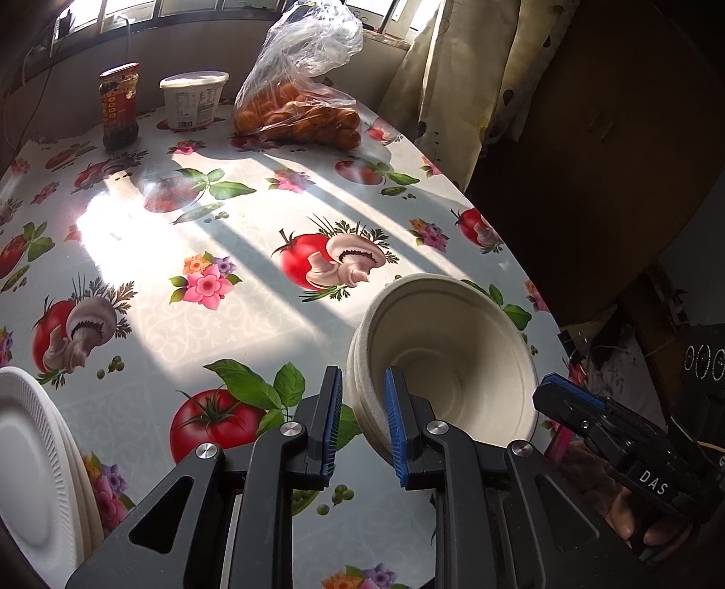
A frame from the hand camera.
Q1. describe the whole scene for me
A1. A table with a tomato, mushroom and flower print cover stands by a sunny window, with a jar, a white tub and a plastic bag of orange fruit at the far end. Nearer the camera are a stack of off-white bowls and some white plates at the left edge. Dark gripper jaws reach in from the bottom, and another gripper marked DAS is held by a hand on the right.

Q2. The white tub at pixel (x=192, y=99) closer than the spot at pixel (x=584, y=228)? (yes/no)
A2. yes

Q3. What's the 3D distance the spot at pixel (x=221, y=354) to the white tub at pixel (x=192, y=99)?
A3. Around 39.2 cm, point to point.

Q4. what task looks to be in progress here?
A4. picking up or placing disposable bowls

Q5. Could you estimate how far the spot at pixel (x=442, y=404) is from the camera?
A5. Approximately 17.9 cm.

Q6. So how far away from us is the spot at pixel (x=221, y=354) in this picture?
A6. I'd say 16.9 cm.

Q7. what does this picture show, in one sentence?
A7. A wrist-camera view of black gripper jaws at a stack of off-white bowls on a sunlit table with a printed cover.

